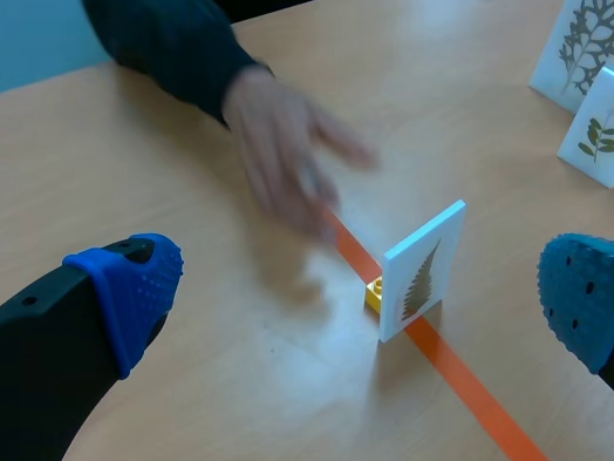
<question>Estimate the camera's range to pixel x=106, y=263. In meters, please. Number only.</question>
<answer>0.087</answer>
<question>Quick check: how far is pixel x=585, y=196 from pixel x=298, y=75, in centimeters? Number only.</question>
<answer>32.6</answer>
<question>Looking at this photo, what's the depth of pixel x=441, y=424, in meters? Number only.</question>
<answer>0.298</answer>
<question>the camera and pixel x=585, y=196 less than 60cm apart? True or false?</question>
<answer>true</answer>
